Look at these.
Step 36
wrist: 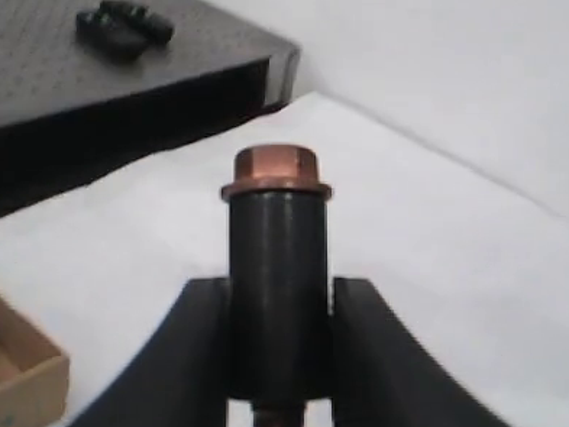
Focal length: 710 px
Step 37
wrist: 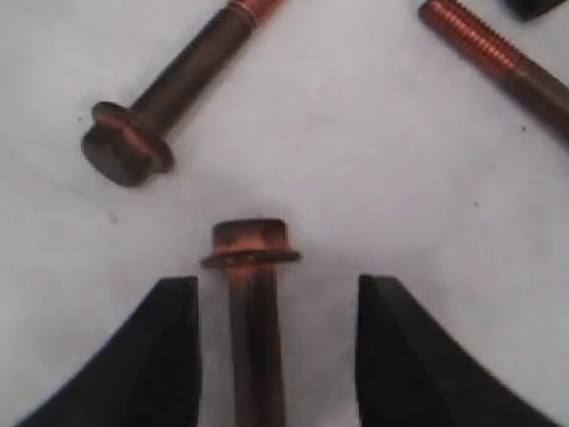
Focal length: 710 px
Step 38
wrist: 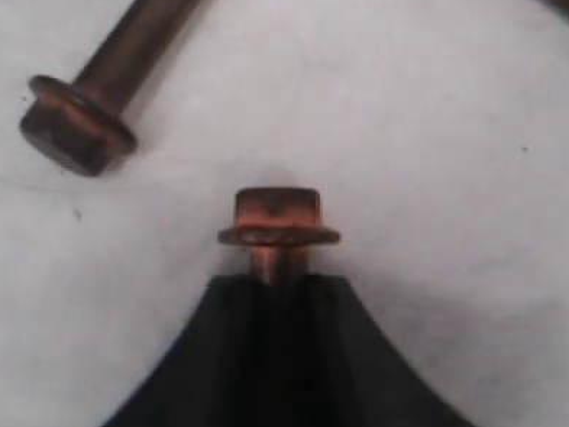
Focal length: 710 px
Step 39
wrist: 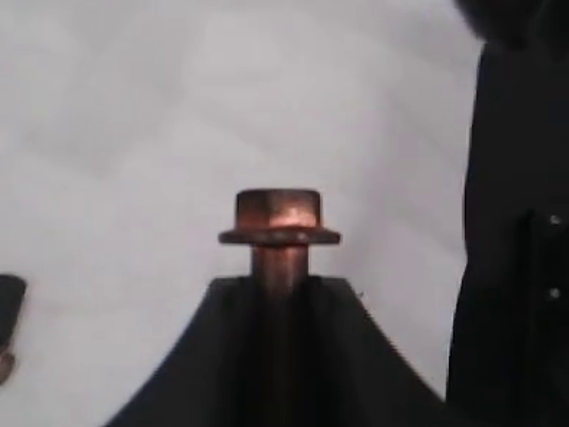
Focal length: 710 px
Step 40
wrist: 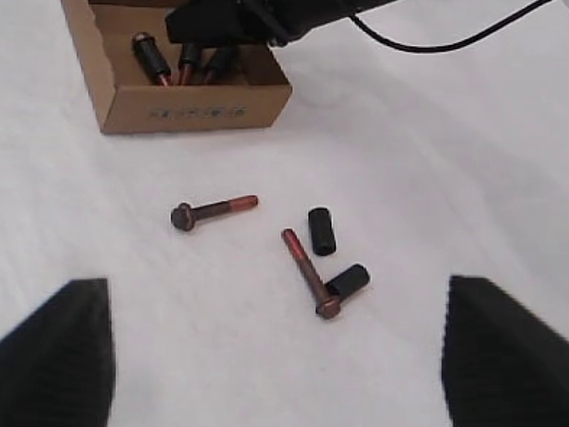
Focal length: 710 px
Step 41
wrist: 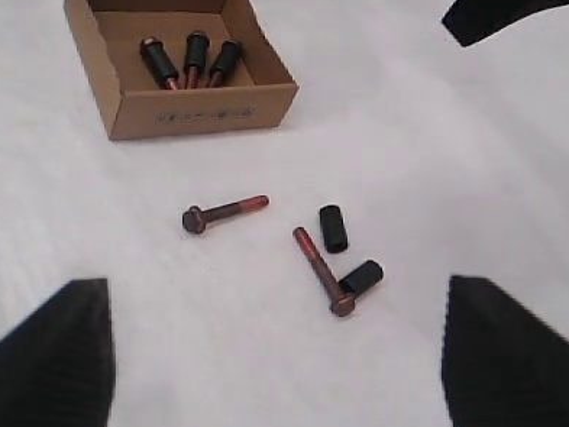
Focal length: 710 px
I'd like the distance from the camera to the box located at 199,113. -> 55.5 centimetres
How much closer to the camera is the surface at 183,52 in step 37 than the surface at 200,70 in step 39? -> 37.3 centimetres
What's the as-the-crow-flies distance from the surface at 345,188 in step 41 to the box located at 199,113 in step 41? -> 14.1 centimetres
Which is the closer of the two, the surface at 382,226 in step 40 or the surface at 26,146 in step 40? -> the surface at 26,146 in step 40
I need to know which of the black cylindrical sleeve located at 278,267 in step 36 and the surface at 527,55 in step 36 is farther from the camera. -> the surface at 527,55 in step 36
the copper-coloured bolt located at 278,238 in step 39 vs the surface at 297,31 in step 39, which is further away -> the surface at 297,31 in step 39
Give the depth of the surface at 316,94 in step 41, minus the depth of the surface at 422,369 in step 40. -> 11.6 centimetres
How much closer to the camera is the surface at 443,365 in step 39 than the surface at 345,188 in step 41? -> 12.3 centimetres
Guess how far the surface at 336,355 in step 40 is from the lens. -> 52.0 centimetres
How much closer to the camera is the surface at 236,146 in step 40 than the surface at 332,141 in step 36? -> 23.2 centimetres
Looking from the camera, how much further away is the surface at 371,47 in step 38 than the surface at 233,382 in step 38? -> 4.6 centimetres
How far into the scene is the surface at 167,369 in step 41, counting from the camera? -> 46.3 centimetres
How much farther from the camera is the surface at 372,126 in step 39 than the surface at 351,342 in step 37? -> 41.3 centimetres
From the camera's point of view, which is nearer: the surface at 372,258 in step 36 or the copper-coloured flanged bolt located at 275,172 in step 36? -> the copper-coloured flanged bolt located at 275,172 in step 36
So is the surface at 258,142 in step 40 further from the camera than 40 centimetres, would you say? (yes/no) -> yes
